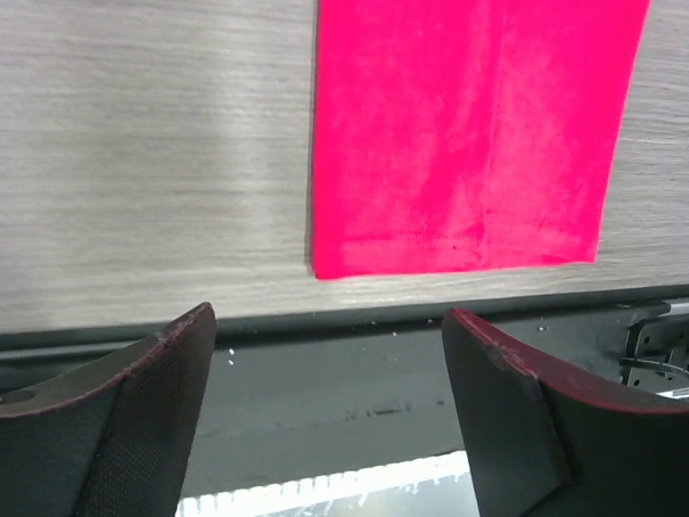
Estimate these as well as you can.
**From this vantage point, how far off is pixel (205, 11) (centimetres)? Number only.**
22.2

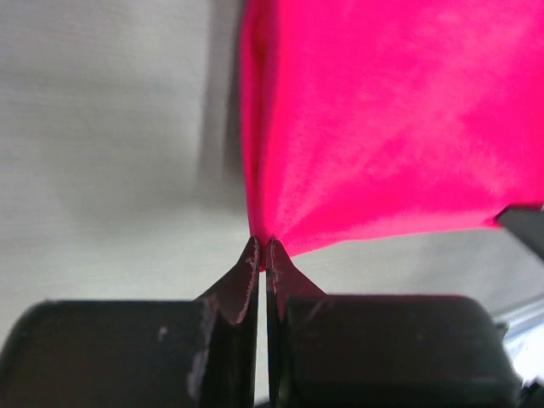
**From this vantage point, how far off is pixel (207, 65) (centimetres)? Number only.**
13.7

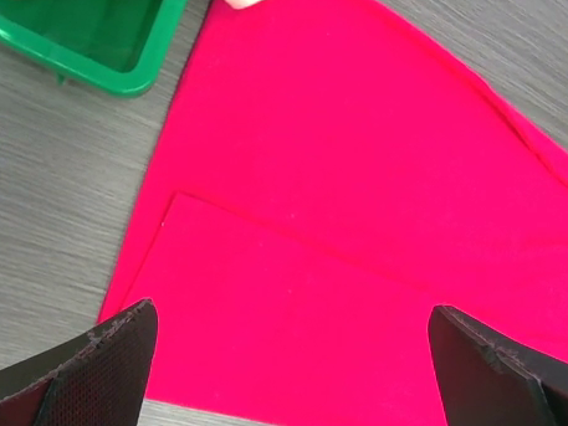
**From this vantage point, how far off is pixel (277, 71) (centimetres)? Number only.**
35.7

